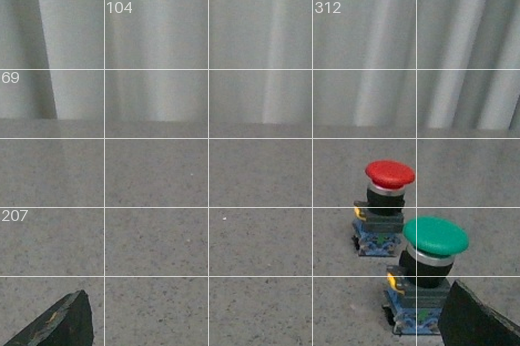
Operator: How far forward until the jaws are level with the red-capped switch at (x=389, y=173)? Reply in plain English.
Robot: The red-capped switch at (x=389, y=173): 238 mm.
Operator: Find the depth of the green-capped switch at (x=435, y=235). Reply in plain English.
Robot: 268 mm or so.
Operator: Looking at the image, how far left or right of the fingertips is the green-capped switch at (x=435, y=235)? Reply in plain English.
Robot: For the green-capped switch at (x=435, y=235): 121 mm right.
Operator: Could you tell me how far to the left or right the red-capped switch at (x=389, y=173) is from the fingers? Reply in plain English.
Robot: 126 mm right or so.
